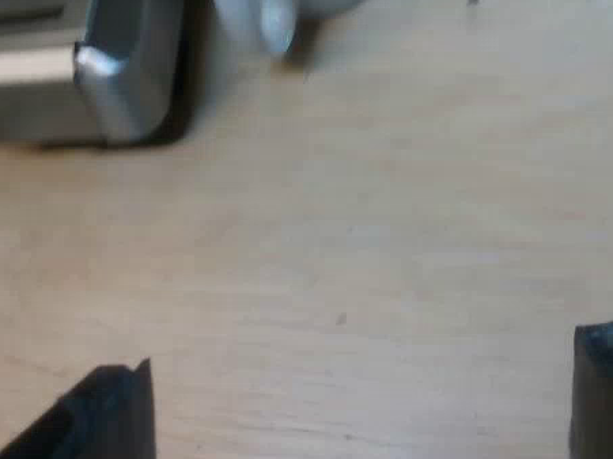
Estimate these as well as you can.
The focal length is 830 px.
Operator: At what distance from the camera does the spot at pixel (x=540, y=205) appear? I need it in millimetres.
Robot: 315
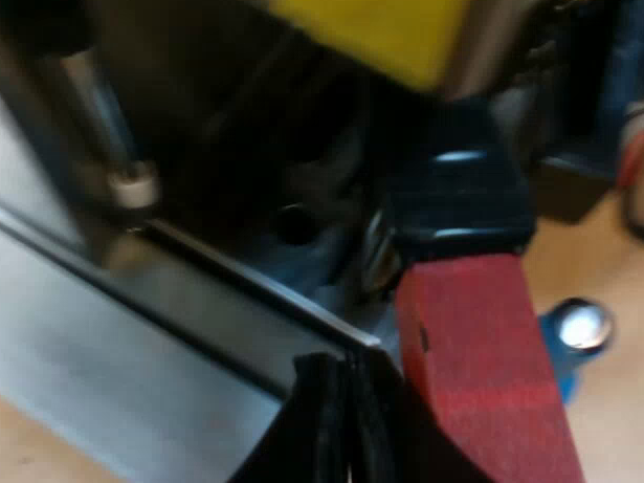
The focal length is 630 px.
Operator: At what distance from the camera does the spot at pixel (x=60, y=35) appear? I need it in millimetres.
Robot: 165
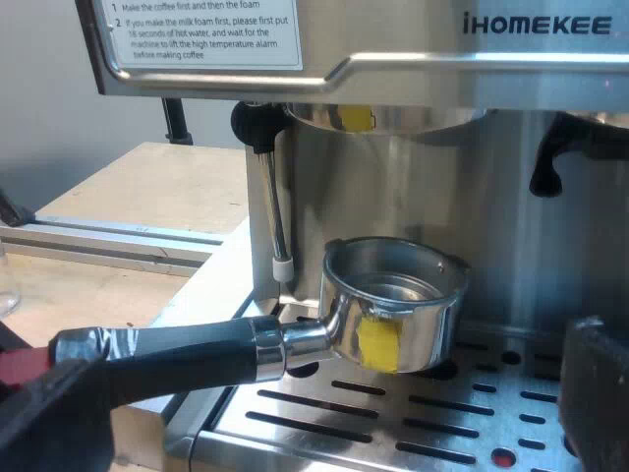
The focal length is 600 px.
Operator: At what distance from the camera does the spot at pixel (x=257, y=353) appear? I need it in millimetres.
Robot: 232
